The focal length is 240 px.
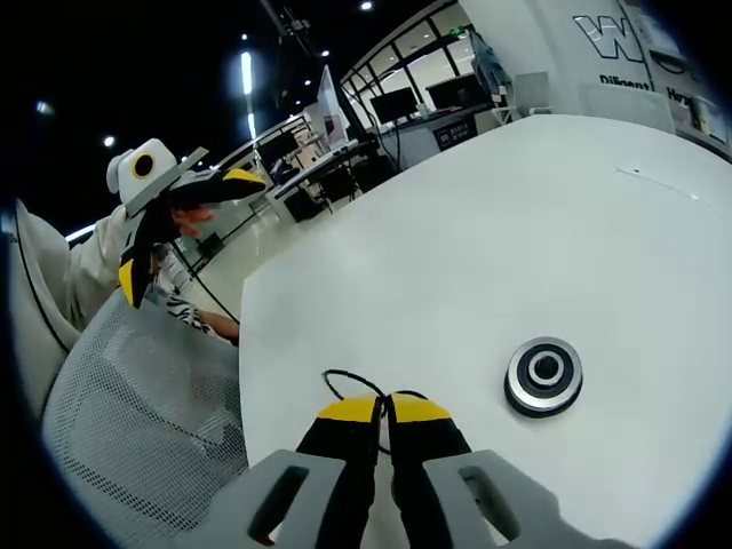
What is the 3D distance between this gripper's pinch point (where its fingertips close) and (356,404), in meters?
0.041

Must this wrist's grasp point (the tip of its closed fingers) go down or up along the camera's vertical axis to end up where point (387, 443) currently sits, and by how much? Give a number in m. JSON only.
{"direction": "down", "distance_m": 0.033}

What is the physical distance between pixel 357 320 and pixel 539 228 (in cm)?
19.8

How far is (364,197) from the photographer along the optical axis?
1.662ft

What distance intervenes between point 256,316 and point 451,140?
209.7 cm

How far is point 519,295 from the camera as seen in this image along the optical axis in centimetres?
15.5

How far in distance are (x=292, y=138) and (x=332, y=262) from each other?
3.564 m

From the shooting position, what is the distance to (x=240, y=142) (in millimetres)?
4264

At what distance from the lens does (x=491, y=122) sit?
5.700ft

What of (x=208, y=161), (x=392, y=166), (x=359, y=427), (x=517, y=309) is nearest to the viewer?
(x=359, y=427)

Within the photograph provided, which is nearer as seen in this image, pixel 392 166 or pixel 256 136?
pixel 392 166

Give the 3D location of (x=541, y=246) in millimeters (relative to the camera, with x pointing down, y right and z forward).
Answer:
(-31, 145, 178)

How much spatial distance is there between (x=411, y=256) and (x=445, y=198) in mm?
137

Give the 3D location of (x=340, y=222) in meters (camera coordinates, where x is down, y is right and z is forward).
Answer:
(-0.111, -0.071, 0.445)

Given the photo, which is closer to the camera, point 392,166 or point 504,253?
point 504,253

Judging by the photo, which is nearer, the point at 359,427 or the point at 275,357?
the point at 359,427

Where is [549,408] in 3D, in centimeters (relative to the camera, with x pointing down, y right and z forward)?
(6.0, 8.1, 8.1)

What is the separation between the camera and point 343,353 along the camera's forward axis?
0.190 meters

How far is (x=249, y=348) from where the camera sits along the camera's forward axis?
258 millimetres

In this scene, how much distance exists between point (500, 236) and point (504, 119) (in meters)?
2.334

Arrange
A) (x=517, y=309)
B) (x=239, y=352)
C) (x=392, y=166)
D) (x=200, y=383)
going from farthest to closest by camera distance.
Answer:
(x=392, y=166) > (x=239, y=352) > (x=200, y=383) > (x=517, y=309)

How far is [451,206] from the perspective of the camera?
0.304 metres

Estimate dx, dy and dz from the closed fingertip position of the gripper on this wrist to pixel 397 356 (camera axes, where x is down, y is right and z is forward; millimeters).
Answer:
(-8, 10, 41)

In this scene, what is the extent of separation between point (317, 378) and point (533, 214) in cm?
26.6

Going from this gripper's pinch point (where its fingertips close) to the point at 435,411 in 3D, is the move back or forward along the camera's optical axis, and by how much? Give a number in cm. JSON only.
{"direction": "back", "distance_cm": 4.1}

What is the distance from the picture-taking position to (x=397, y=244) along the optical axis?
0.287 meters

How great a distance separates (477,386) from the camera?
123mm
